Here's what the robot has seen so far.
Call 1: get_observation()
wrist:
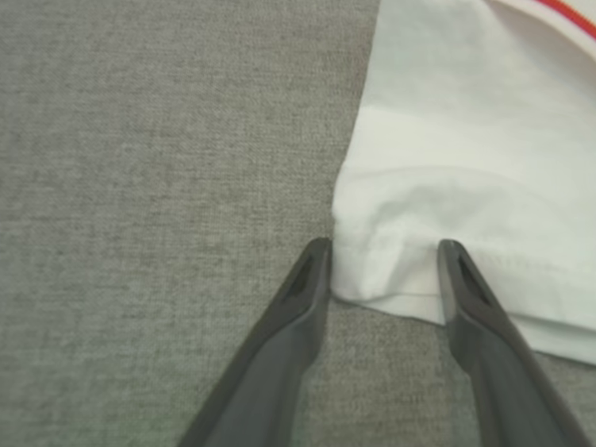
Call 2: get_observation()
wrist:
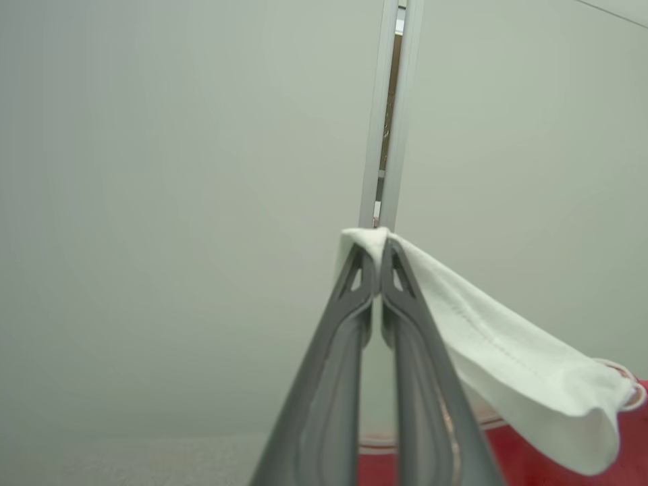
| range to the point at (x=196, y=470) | 15.1 inches |
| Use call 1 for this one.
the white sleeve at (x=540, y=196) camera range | 4.0 inches |
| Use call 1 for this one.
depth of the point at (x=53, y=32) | 5.6 inches |
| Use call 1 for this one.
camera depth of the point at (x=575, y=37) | 3.8 inches |
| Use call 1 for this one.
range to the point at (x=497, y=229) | 3.8 inches |
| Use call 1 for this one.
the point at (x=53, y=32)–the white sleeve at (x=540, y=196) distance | 6.5 inches |
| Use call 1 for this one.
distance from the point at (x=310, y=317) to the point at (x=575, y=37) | 4.2 inches |
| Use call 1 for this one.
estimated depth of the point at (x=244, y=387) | 2.6 inches |
